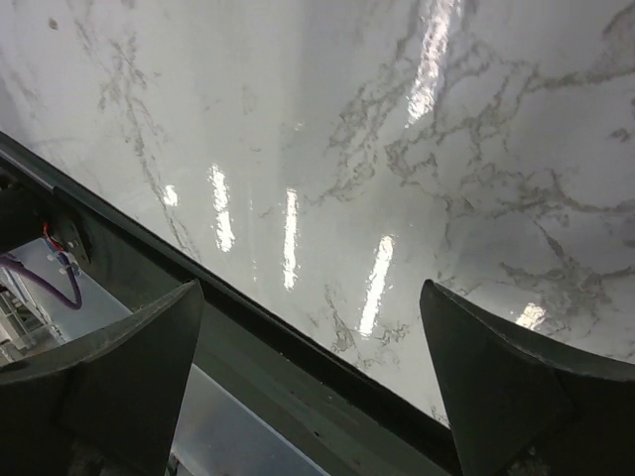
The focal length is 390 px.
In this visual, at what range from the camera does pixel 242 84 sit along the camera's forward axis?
0.173 meters

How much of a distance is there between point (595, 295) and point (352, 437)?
0.198 m

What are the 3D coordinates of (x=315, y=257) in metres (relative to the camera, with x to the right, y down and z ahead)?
(0.000, 0.009, 0.202)

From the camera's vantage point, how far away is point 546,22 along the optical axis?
0.099 metres

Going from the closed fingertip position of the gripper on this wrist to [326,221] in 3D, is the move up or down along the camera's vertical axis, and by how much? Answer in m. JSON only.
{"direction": "up", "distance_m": 0.029}

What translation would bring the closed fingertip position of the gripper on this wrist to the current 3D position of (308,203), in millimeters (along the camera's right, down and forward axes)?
(-2, -38, 37)

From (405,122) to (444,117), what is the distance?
0.047 ft

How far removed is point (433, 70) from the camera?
0.400 feet

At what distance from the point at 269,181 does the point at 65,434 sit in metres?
0.143

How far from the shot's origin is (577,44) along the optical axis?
0.098 metres

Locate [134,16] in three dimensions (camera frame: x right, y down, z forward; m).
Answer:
(-0.092, -0.113, 0.195)

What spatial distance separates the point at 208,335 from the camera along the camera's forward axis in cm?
33.3

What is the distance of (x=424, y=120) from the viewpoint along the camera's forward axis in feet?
0.432

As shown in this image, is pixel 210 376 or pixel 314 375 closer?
pixel 314 375

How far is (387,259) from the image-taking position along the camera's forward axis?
17.3cm

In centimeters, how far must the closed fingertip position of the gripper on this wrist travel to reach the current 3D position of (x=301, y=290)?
7.6

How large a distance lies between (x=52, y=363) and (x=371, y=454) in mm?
242

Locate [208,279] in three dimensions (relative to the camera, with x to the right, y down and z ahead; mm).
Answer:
(-81, 30, 293)

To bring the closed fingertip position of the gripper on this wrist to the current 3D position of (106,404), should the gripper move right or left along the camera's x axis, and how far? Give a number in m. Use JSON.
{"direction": "left", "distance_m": 0.043}

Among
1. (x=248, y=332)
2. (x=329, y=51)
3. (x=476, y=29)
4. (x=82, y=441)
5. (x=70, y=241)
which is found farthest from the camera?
(x=70, y=241)

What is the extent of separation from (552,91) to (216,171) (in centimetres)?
16.3

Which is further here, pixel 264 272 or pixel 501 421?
pixel 264 272

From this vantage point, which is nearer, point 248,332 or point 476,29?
point 476,29

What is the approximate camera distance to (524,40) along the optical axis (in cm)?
10.4

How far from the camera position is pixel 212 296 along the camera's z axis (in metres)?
0.306

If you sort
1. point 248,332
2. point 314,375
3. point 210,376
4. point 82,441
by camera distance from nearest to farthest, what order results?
1. point 82,441
2. point 314,375
3. point 248,332
4. point 210,376

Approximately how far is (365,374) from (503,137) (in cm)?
15.7
